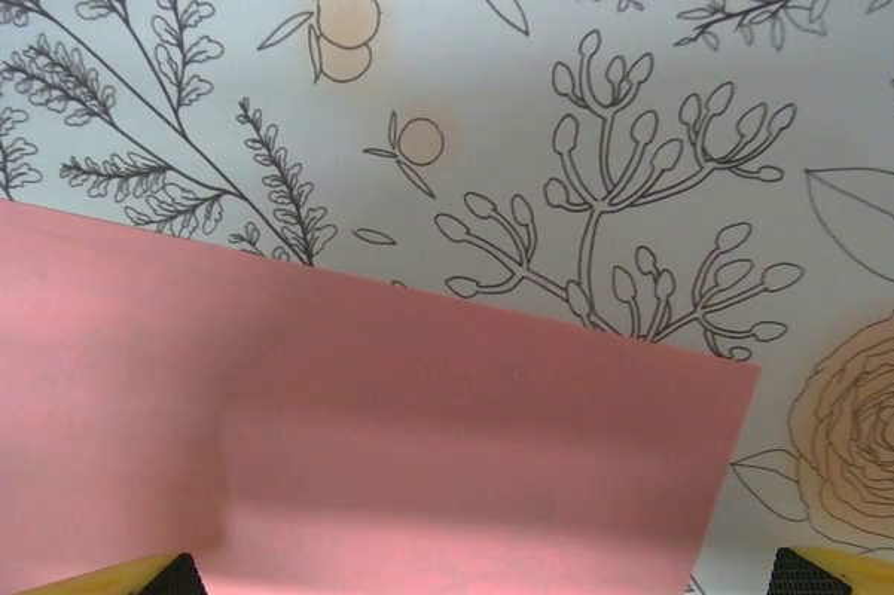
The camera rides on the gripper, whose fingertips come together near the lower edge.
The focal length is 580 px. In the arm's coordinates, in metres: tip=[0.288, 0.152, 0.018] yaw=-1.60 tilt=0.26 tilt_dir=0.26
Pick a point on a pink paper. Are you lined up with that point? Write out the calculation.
Pink paper: at (438, 502)
Going straight down, the gripper lands at: (490, 552)
Error right in the image ≈ -0.009 m
Error up in the image ≈ 0.010 m
Image right, in the arm's axes = (cos(yaw), sin(yaw)) = (cos(-1.60), sin(-1.60)) = (-0.029, -1.000)
Image up, in the arm's axes = (-sin(yaw), cos(yaw)) = (1.000, -0.029)
Move = error right · image right + error up · image up = -0.009 · (-0.029, -1.000) + 0.010 · (1.000, -0.029) = (0.010, 0.009) m
New position = tip + move = (0.288, 0.152) + (0.010, 0.009) = (0.298, 0.161) m
Distance to move = √(0.010² + 0.009²) = 0.013 m
Lined up (within 0.02 m)? 0.013 < 0.02, so yes
